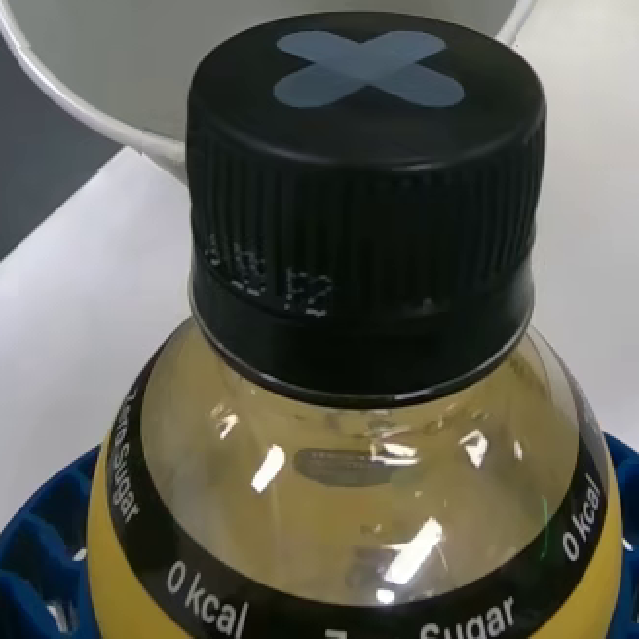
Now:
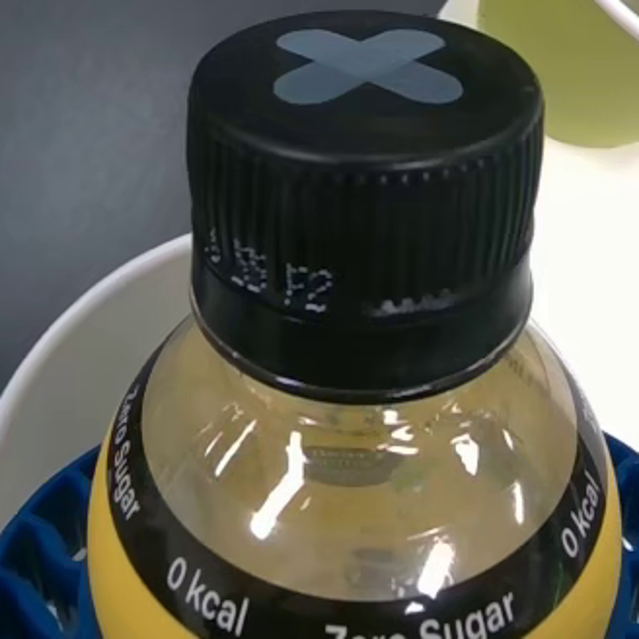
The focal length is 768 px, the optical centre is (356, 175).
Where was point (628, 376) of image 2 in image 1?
[615, 130]
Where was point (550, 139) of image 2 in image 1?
out of view
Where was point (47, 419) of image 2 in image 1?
out of view
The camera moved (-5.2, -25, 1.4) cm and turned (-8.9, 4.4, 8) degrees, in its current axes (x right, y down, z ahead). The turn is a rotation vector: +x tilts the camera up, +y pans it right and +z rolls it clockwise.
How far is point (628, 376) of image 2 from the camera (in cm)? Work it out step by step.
Match in image 1: (615, 130)
Lens distortion: small
Without the rotation = (615, 130) rotated by (8.9, -4.4, -8) degrees = (539, -21)
Shift in y = -21 - 376 = -397 px
Pixels from centre = -21 - 175 = -196 px
Depth = (focal length * move down - pixels from centre * move ahead) / shift = (768 * (-25) - (-196) * 1.4) / (-397) = (-19200 - (-274.4)) / (-397) = -18925.6 / (-397) = 47.7 cm
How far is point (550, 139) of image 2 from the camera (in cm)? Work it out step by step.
Match in image 1: out of view, so can't triangulate
Depth: about 50.1 cm
